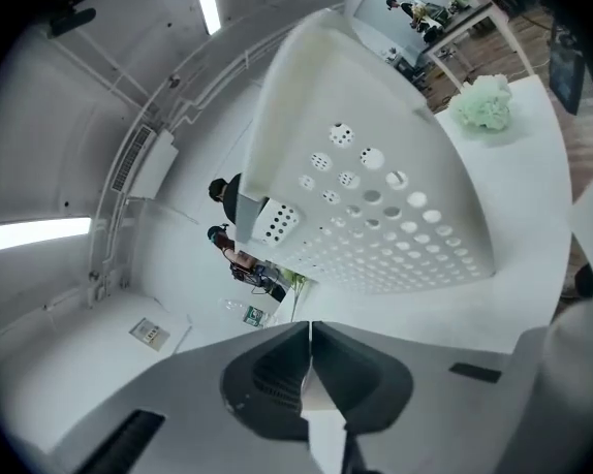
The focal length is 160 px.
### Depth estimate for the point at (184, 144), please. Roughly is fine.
2.09 meters

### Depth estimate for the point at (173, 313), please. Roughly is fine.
2.31 meters

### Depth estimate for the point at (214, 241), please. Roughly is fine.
1.68 meters

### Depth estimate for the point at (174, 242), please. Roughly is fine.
2.26 meters

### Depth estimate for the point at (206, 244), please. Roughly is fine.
2.35 meters

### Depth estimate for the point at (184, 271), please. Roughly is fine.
2.32 meters

